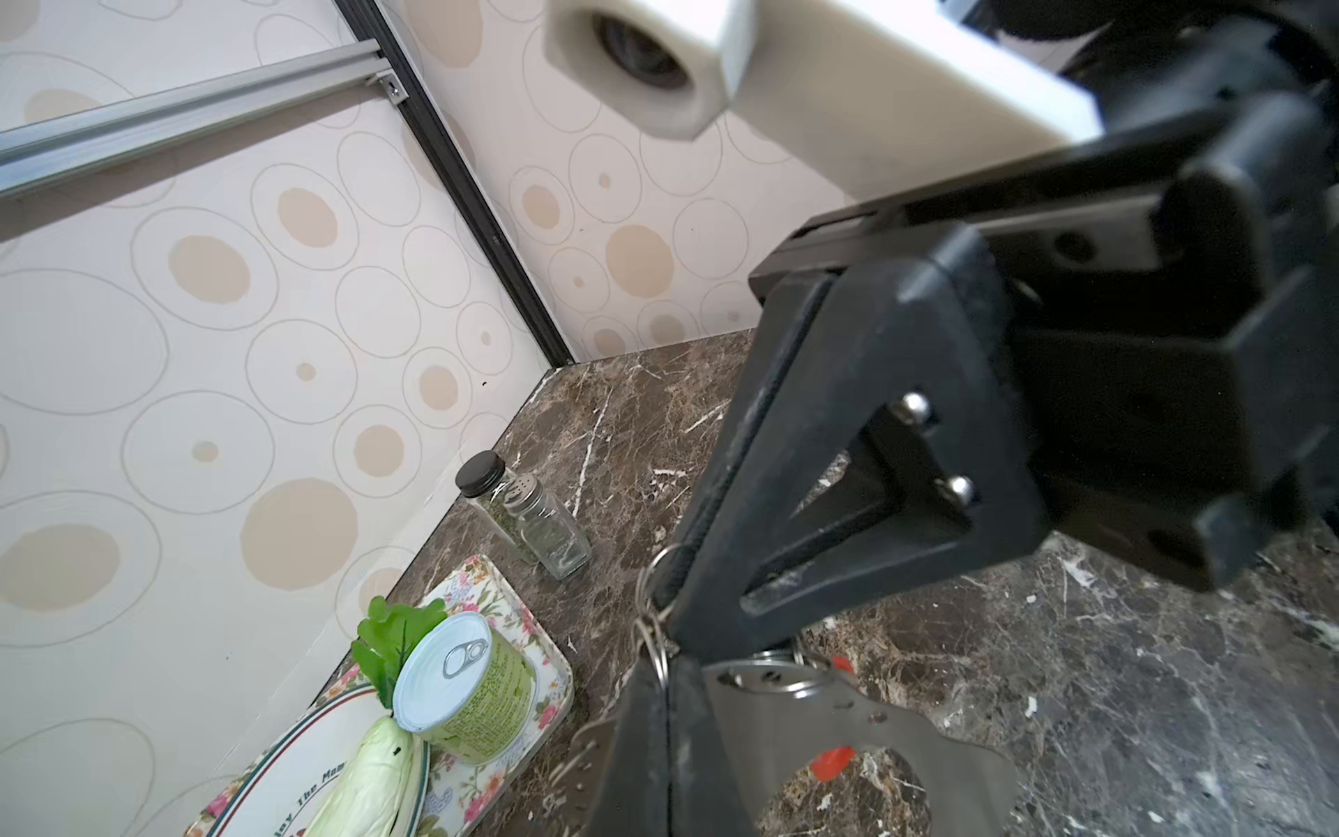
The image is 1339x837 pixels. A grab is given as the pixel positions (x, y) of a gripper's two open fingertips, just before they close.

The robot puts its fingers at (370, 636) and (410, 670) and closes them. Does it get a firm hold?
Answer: Yes

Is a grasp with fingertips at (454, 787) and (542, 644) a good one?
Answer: No

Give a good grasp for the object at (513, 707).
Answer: [[416, 751], [502, 624]]

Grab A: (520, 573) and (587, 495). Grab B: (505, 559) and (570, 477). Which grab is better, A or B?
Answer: B

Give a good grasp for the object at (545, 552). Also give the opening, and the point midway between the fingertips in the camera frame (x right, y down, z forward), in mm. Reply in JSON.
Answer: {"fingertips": [[488, 536], [544, 469]], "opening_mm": 72, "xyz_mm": [-127, 66, 406]}

